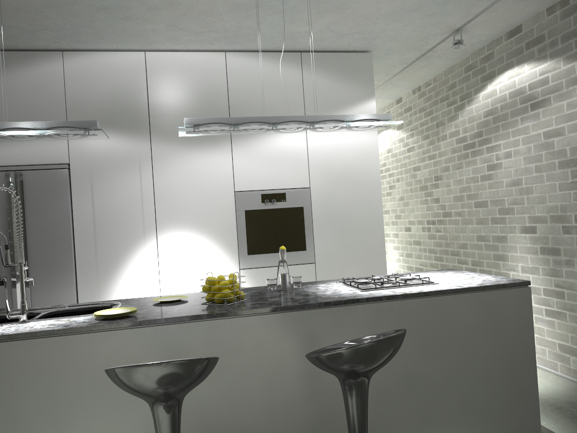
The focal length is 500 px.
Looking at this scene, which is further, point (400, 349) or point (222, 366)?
point (400, 349)

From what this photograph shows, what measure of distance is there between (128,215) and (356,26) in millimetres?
2503

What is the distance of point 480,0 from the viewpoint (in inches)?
150

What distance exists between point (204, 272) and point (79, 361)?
2030mm

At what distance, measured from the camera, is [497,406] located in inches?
113

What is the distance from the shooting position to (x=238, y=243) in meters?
4.49

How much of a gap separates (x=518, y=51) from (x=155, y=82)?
320 centimetres

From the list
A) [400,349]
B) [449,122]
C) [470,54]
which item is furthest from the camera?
[449,122]

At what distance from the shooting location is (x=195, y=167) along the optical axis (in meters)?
4.42

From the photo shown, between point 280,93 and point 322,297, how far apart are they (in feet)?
7.89

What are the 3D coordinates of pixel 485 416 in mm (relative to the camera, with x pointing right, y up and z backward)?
(1121, -1140, -2843)

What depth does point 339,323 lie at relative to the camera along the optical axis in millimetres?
2681

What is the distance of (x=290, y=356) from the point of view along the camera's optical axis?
262cm

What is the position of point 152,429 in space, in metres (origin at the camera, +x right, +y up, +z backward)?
(-0.67, -1.05, -2.47)

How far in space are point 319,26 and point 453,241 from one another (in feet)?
9.50

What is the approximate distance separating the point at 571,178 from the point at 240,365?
2969 mm

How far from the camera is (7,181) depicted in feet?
13.3

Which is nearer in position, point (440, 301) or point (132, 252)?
point (440, 301)

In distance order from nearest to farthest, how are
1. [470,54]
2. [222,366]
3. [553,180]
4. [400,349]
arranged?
[222,366] < [400,349] < [553,180] < [470,54]

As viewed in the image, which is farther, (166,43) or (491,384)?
(166,43)

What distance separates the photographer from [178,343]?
2.51 meters

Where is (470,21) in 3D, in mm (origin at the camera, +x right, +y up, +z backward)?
(1531, 1640, -4209)

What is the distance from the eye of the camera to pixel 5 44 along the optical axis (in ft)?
13.2
